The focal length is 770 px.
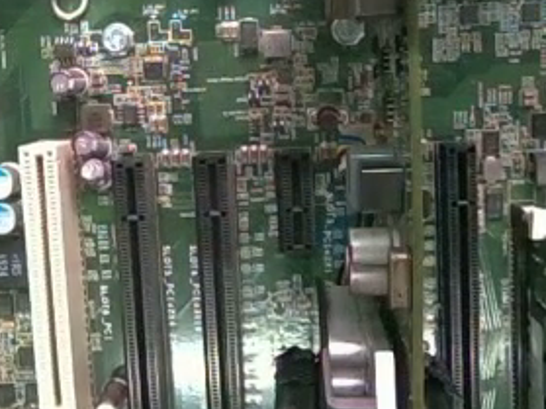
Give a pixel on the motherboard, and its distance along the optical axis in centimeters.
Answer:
(177, 110), 19.7 centimeters

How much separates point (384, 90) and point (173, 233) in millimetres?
65

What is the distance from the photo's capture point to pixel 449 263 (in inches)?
7.75

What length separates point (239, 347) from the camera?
206mm

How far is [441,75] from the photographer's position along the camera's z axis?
0.193 m

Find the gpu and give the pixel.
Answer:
(378, 247)

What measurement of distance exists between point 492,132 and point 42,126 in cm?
11.5

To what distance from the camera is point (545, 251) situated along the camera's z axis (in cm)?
17.9

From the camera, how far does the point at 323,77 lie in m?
0.194

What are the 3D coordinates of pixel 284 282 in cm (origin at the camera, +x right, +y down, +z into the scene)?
(0.3, 2.0, 20.3)

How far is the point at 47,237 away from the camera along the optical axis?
0.194 m

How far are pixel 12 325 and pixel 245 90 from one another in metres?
0.086

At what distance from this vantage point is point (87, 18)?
0.635 feet

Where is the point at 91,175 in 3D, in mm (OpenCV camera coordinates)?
(-44, -7, 188)

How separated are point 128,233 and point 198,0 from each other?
0.203ft

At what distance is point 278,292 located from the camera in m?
0.204
